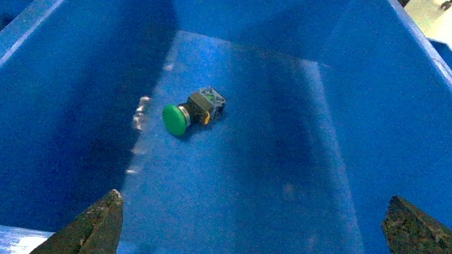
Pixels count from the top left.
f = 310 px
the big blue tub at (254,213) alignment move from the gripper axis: 2 cm right / 17 cm down
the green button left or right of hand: left
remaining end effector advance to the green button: 25 cm
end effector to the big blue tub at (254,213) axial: 17 cm
